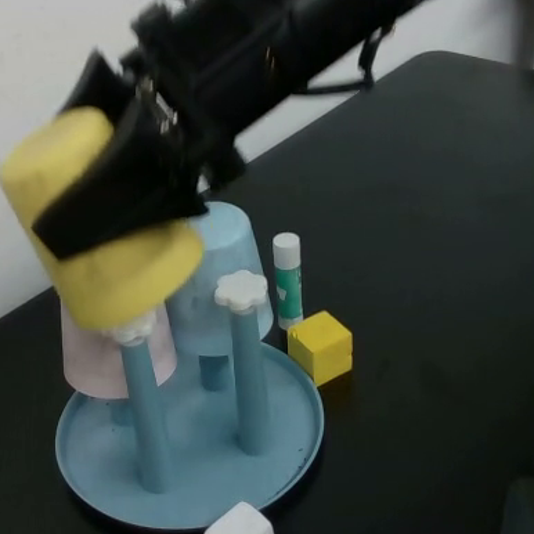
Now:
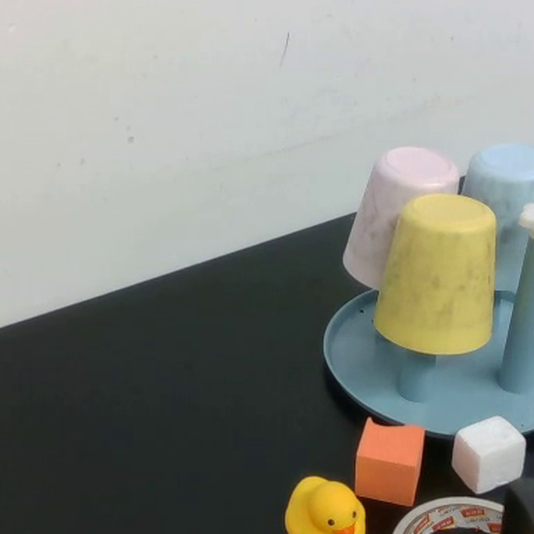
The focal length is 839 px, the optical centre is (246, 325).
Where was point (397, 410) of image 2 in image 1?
[144, 510]
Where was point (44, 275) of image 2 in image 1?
out of view
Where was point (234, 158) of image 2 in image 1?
out of view
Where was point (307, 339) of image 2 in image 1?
[37, 446]
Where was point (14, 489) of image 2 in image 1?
out of view
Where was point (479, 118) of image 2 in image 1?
hidden
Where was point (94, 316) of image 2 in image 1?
out of view
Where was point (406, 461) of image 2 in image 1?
out of view
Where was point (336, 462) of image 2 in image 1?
out of view
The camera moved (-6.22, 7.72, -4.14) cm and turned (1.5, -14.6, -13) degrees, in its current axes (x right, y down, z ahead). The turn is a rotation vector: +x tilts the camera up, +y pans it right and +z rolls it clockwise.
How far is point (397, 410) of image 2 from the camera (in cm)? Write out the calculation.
Match in image 1: (144, 510)
Lens distortion: small
Without the rotation = (144, 510) rotated by (-1.5, 14.6, 13) degrees = (315, 529)
Disparity in y = 529 - 410 = 119 px
Pixels from centre = 529 - 325 = 204 px
Depth = (focal length · move down - pixels from centre · move ahead) / disparity = (839 · 7.72 - 204 · (-4.14)) / 119 = (6477.08 - (-844.56)) / 119 = 7321.64 / 119 = 61.5 cm
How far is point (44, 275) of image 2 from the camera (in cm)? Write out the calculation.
Match in image 1: out of view, so can't triangulate
Depth by eye ≈ 70.6 cm
